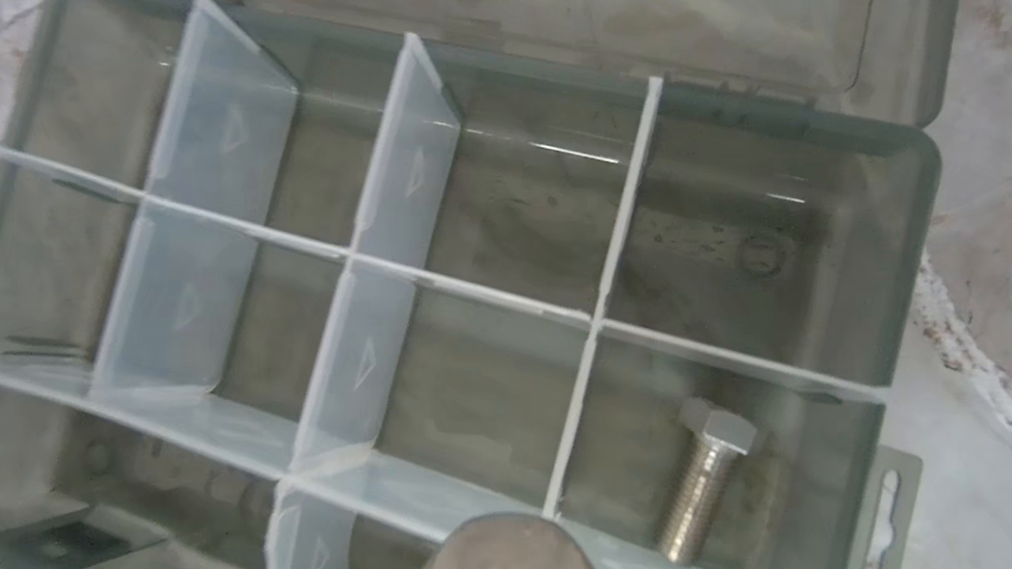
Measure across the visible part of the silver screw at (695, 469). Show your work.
Actual span: about 5.1 cm
Edge pixels: (657, 546), (725, 410)
Apparent span = sqrt((725 - 657)^2 + (546 - 410)^2) = 152 px
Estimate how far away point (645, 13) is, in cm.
20.1
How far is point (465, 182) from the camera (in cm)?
20.5
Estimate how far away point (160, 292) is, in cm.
17.9
